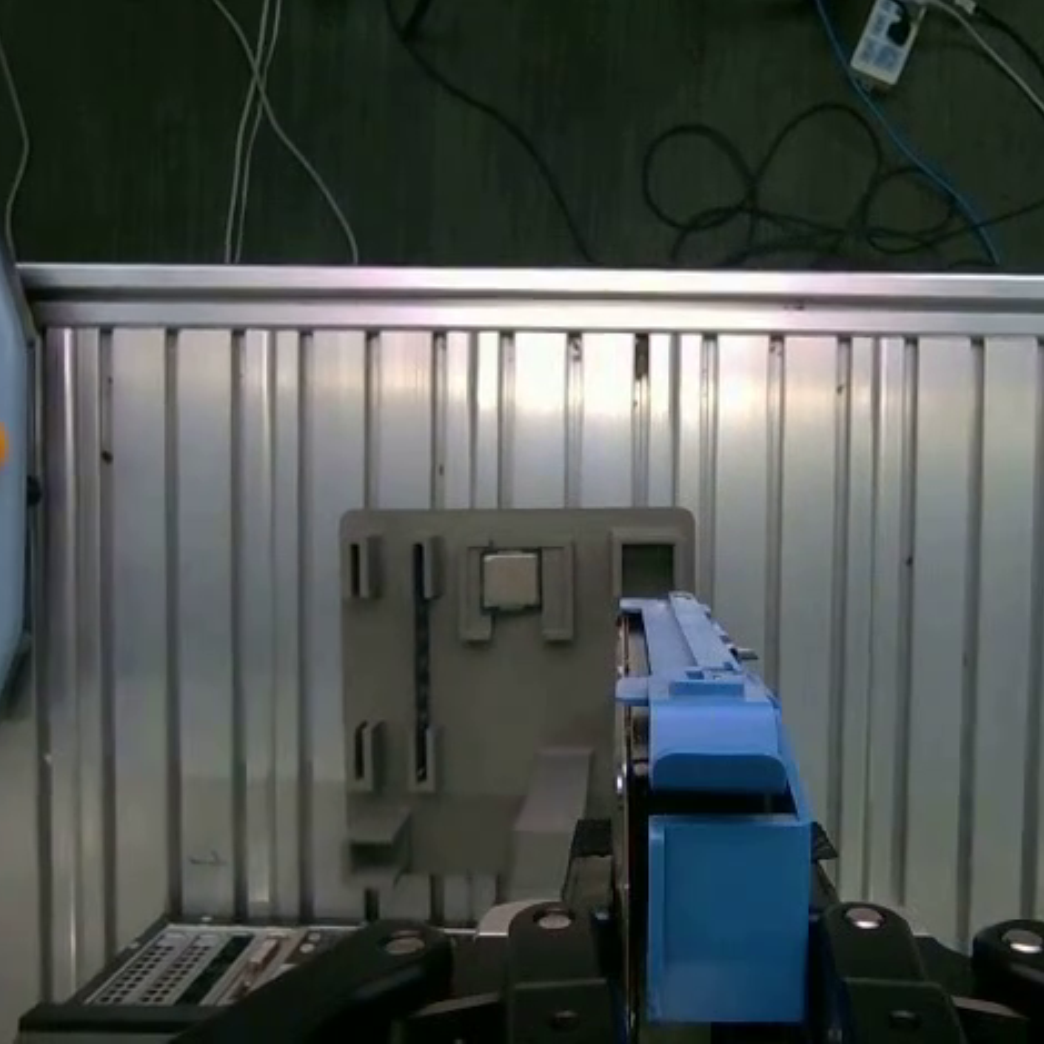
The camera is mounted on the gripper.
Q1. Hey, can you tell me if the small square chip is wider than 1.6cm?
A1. Yes.

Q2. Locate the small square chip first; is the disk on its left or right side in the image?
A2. Right.

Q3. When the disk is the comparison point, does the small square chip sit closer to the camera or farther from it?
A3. Farther.

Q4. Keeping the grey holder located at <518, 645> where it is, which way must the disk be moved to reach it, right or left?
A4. Left.

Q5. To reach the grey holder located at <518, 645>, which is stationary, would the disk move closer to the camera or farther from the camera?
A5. Farther.

